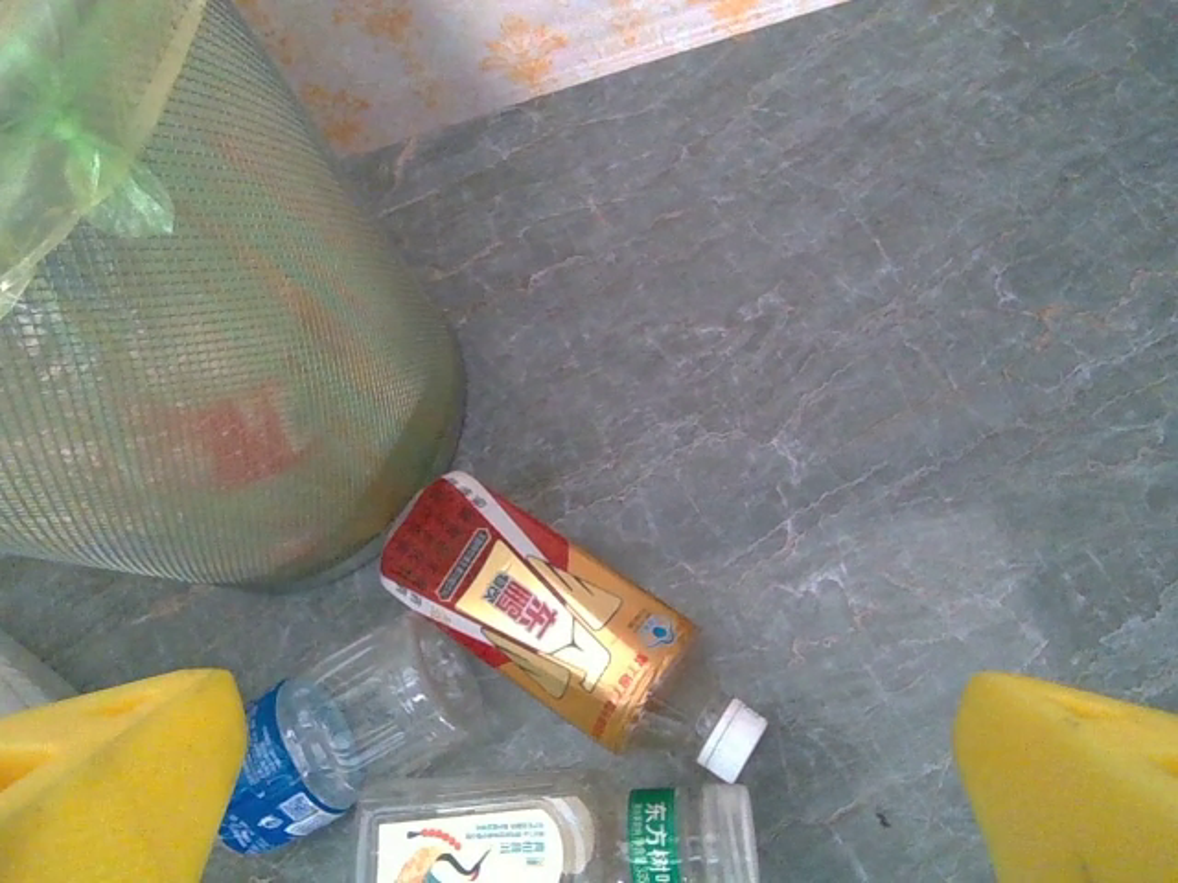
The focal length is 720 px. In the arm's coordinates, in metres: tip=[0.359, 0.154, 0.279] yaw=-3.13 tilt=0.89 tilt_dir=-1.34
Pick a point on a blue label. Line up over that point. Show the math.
Blue label: at (271, 810)
Where the gripper would land: (739, 734)
Gap right in the picture ≈ -0.201 m
Gap up in the picture ≈ -0.030 m
Picture right, in the arm's axes = (cos(yaw), sin(yaw)) = (cos(-3.13), sin(-3.13)) = (-1.000, -0.012)
Picture up, in the arm's axes = (-sin(yaw), cos(yaw)) = (0.012, -1.000)
Move = gap right · picture right + gap up · picture up = -0.201 · (-1.000, -0.012) + (-0.030) · (0.012, -1.000) = (0.201, 0.032) m
Goal = tip + move = (0.359, 0.154) + (0.201, 0.032) = (0.560, 0.186) m
Distance to move = √(0.201² + 0.032²) = 0.204 m
Lined up to begin with (within 0.02 m)? 0.204 ≥ 0.02, so no
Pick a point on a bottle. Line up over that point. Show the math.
Bottle: at (534, 606)
Where the gripper would land: (739, 734)
Gap right in the picture ≈ -0.079 m
Gap up in the picture ≈ 0.051 m
Picture right, in the arm's axes = (cos(yaw), sin(yaw)) = (cos(-3.13), sin(-3.13)) = (-1.000, -0.012)
Picture up, in the arm's axes = (-sin(yaw), cos(yaw)) = (0.012, -1.000)
Move = gap right · picture right + gap up · picture up = -0.079 · (-1.000, -0.012) + 0.051 · (0.012, -1.000) = (0.080, -0.050) m
Goal = tip + move = (0.359, 0.154) + (0.080, -0.050) = (0.439, 0.104) m
Distance to move = √(0.080² + (-0.050)²) = 0.094 m
Lined up to begin with (within 0.02 m)? 0.094 ≥ 0.02, so no
